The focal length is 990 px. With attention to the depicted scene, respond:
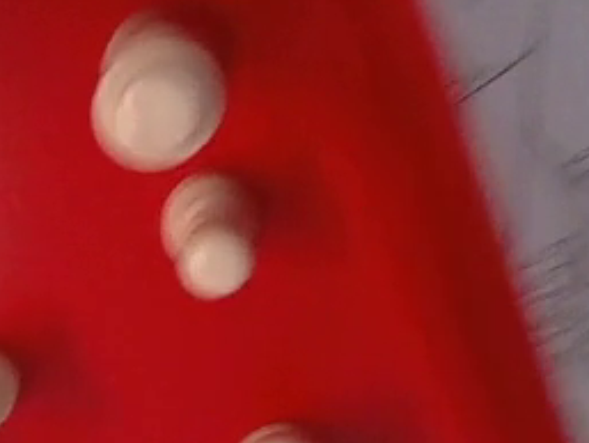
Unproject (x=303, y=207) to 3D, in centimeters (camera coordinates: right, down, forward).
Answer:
(0.1, -0.2, 17.7)

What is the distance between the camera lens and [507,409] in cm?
19.3

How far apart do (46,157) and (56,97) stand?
1.1 cm

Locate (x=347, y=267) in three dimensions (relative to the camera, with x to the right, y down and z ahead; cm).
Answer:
(0.9, 0.8, 18.1)

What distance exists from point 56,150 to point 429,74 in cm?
6.6

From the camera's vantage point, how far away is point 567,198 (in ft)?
0.611

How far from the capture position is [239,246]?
0.494 feet

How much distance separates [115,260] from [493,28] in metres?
0.079

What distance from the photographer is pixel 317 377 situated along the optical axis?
0.187m

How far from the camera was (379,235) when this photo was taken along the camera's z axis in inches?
7.10

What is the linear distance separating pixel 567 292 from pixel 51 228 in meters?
0.098

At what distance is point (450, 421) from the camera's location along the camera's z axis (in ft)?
0.632

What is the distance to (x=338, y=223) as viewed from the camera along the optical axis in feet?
0.586

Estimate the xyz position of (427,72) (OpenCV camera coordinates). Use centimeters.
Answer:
(2.2, -2.6, 17.1)

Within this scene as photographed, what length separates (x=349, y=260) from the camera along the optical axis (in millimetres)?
181

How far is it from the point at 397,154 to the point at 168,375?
0.192 feet

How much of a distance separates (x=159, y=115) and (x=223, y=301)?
0.065 m

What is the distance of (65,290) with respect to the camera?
176 mm
